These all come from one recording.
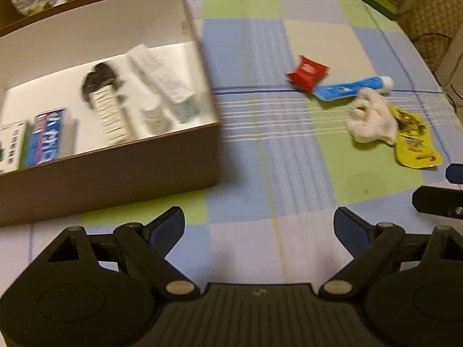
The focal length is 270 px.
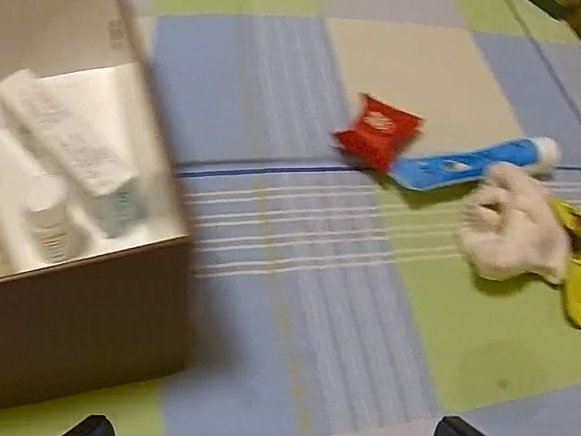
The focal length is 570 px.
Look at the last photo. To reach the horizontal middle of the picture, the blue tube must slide left.
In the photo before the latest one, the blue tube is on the right.
